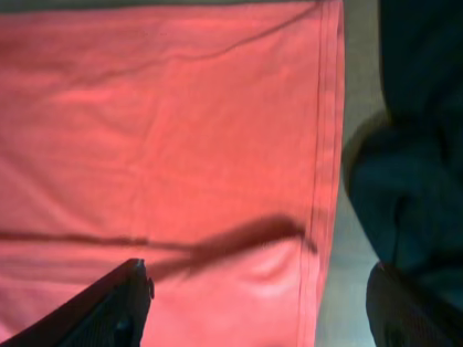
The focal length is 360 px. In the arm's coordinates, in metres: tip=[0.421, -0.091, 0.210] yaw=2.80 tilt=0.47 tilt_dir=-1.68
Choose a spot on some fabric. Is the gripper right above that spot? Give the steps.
Fabric: at (124, 136)
Going straight down, the gripper lands at: (288, 193)
Error right in the image ≈ -0.150 m
Error up in the image ≈ 0.051 m
Image right, in the arm's axes = (cos(yaw), sin(yaw)) = (cos(2.80), sin(2.80)) = (-0.942, 0.335)
Image up, in the arm's axes = (-sin(yaw), cos(yaw)) = (-0.335, -0.942)
Move = error right × image right + error up × image up = -0.150 × (-0.942, 0.335) + 0.051 × (-0.335, -0.942) = (0.124, -0.098) m
Goal = tip + move = (0.421, -0.091) + (0.124, -0.098) = (0.545, -0.189) m
Distance to move = √(0.124² + (-0.098)²) = 0.158 m
Lined up (within 0.02 m)? 0.158 ≥ 0.02, so no
